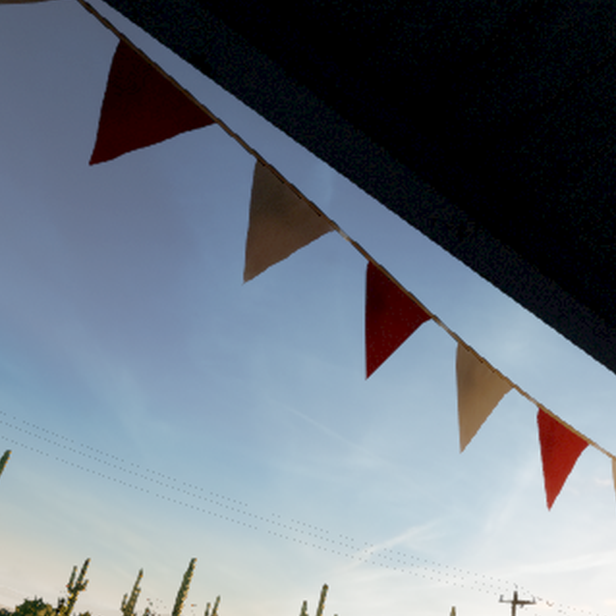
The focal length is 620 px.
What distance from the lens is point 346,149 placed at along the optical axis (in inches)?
100

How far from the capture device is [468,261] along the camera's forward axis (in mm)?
2884

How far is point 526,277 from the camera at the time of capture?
286 cm

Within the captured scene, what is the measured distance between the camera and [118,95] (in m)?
1.89

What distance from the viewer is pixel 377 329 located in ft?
7.06

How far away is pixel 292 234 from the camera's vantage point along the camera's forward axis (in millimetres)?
2046

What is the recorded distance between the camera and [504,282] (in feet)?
9.63

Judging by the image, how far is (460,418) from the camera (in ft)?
7.44

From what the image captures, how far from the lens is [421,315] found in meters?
2.30
